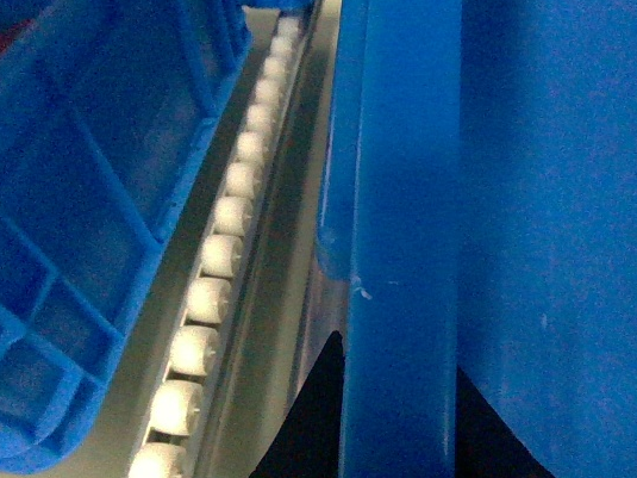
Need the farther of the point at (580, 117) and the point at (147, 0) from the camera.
Of the point at (580, 117) and the point at (147, 0), the more distant from the viewpoint is the point at (147, 0).

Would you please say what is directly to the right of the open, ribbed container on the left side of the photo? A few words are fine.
a rail with pale rollers

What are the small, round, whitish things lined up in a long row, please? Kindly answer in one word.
rollers

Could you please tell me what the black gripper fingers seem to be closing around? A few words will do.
a blue plastic rim

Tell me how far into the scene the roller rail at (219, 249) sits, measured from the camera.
From the viewpoint of this photo, the roller rail at (219, 249) is 343 millimeters away.

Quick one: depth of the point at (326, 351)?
From where the picture was taken, the point at (326, 351) is about 83 millimeters away.

